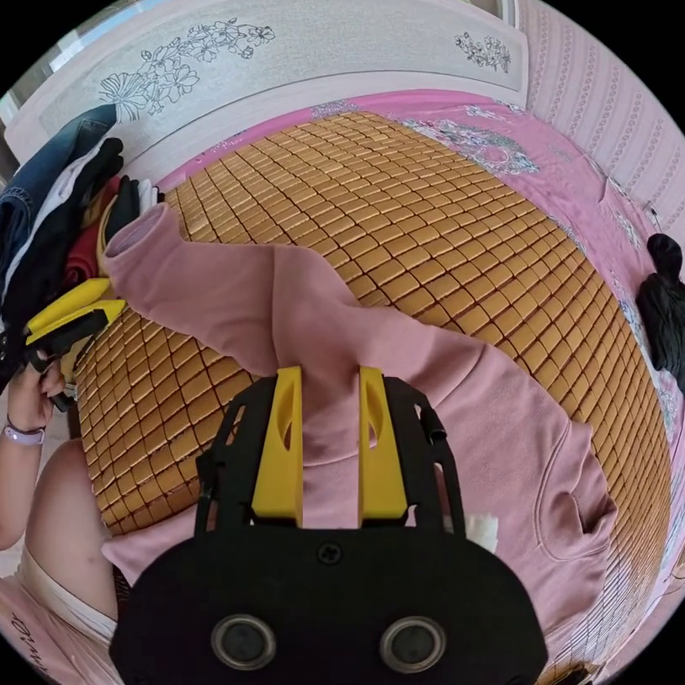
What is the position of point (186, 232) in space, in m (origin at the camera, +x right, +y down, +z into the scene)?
(-0.257, -0.191, 0.324)

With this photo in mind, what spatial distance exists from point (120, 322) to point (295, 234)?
30.5 centimetres

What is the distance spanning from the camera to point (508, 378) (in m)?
0.192

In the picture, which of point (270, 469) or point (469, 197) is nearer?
point (270, 469)

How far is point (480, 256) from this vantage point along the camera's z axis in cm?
26.8

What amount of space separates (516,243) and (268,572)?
41.1 cm

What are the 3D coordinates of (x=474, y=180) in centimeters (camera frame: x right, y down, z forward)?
(23.5, -29.3, 33.5)

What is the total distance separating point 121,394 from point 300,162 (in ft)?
1.575

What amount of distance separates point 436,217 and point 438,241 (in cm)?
4.8

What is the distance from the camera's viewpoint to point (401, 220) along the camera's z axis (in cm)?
29.4

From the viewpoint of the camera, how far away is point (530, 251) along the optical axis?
272 mm

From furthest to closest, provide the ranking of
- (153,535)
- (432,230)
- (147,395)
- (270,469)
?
(432,230) → (147,395) → (153,535) → (270,469)

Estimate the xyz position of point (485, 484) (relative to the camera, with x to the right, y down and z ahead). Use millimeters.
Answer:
(129, 121, 163)

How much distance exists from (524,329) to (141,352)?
0.480 metres

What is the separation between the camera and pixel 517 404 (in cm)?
18.4

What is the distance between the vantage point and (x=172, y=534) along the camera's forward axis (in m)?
0.154

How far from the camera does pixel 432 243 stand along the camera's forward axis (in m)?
0.276

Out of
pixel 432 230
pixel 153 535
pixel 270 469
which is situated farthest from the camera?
pixel 432 230

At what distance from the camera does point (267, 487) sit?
5.8 cm

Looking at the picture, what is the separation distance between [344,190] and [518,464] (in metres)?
0.409

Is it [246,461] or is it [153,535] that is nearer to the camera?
[246,461]

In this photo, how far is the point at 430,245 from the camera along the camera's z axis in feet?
0.904

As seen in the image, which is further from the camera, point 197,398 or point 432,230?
point 432,230
